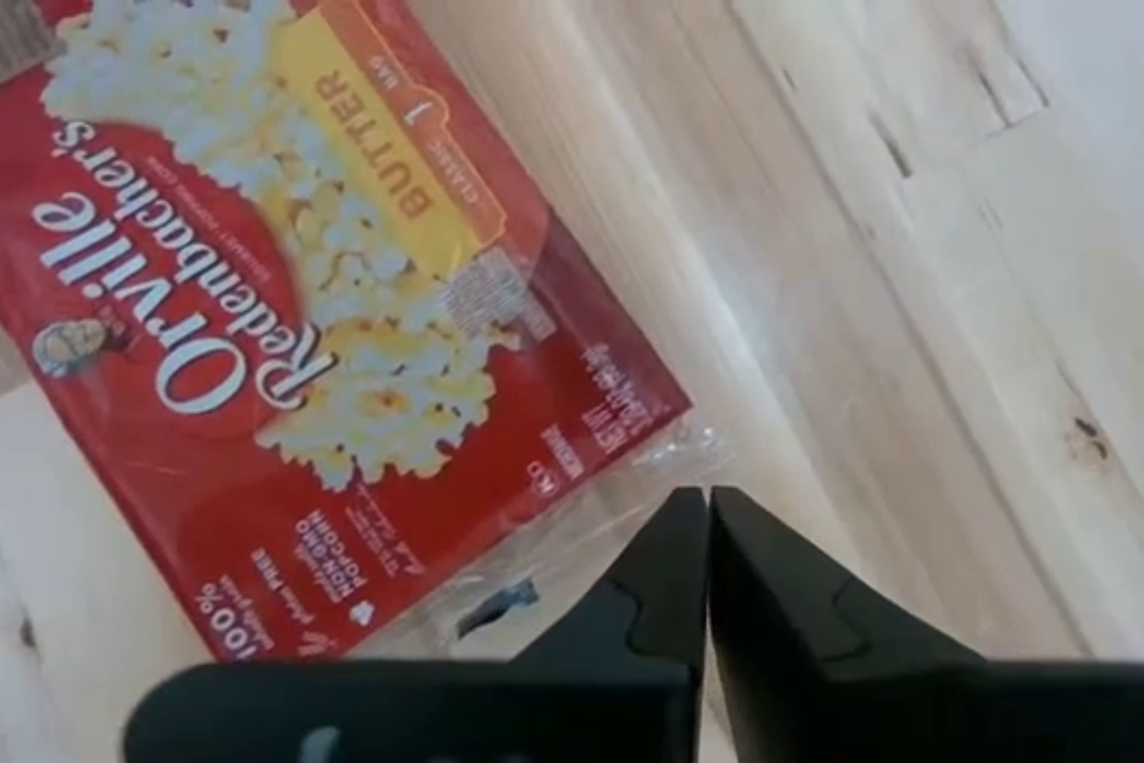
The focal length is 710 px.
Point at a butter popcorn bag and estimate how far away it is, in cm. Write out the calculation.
Position in the image: (307, 307)
Opposite edges: (45, 393), (468, 97)
Size in pixels = sqrt((468 - 45)**2 + (393 - 97)**2) = 516 px
Real size ~ 9.9 cm
Depth = focal length * real size / size in pixels = 710 * 9.9 / 516 = 13.6 cm
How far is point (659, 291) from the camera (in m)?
0.161
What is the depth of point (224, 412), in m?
0.133
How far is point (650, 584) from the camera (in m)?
0.071
